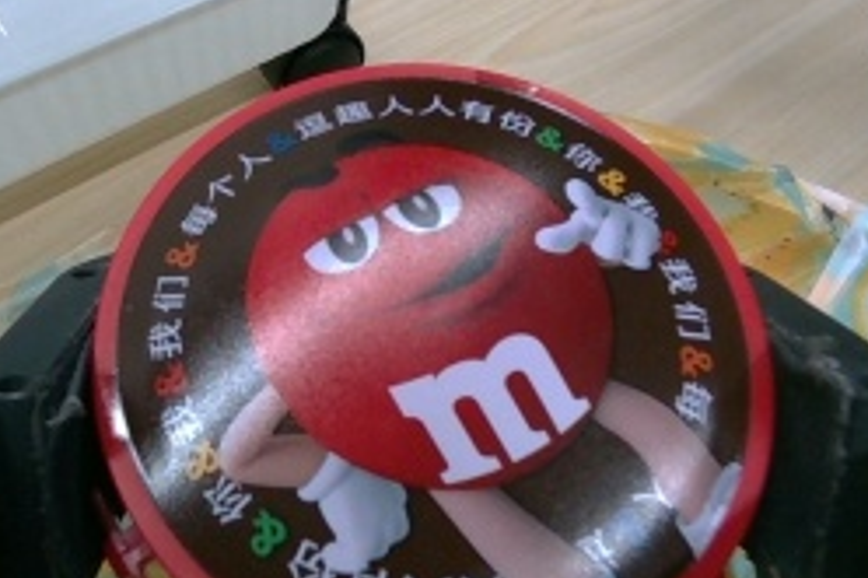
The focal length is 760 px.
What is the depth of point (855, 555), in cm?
7.1
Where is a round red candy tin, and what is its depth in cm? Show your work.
Location: (421, 355)
Edge pixels: (95, 366), (764, 359)
Apparent size = √((764 − 95)² + (366 − 359)²) = 669 px
Real size ≈ 6.6 cm
Depth = focal length × real size ÷ apparent size = 760 × 6.6 ÷ 669 = 7.5 cm
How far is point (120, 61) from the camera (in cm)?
20.7
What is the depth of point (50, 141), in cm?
21.3
